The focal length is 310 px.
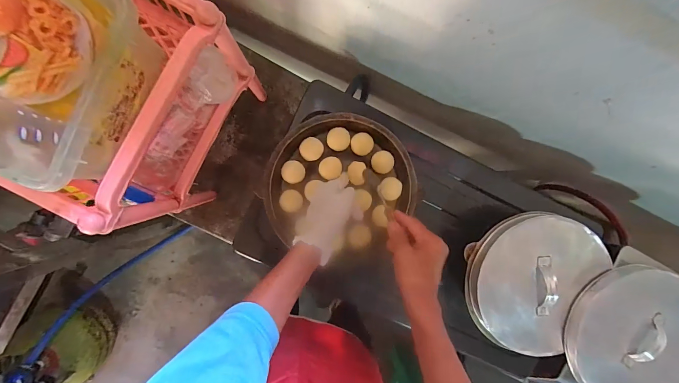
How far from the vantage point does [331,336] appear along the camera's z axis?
74.7 centimetres

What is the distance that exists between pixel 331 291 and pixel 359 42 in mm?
871

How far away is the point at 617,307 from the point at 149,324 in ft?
4.381

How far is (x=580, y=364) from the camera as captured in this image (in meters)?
0.548

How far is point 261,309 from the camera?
351mm

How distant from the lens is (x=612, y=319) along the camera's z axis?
0.553 metres

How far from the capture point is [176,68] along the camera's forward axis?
1.049 ft

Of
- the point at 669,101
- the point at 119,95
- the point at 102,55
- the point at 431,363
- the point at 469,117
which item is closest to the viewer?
the point at 102,55

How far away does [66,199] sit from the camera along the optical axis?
338mm

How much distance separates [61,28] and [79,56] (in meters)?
0.030

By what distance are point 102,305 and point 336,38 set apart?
3.645ft

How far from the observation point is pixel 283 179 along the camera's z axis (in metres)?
0.556

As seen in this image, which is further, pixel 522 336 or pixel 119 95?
pixel 522 336

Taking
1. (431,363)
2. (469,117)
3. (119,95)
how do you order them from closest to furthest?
1. (119,95)
2. (431,363)
3. (469,117)

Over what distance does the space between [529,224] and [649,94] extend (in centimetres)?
25.2

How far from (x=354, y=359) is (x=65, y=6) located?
70.8 centimetres

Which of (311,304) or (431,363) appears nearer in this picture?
(431,363)

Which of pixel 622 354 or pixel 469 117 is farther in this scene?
pixel 469 117

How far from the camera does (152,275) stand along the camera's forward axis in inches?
43.39

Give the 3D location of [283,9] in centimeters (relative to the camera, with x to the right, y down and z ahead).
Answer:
(-11.6, -37.4, 63.9)

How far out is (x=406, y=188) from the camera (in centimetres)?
56.5

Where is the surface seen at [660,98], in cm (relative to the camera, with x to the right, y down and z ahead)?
(47.2, -13.6, 45.6)

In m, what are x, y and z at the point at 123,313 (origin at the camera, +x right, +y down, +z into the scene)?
(-0.761, 0.430, 1.091)
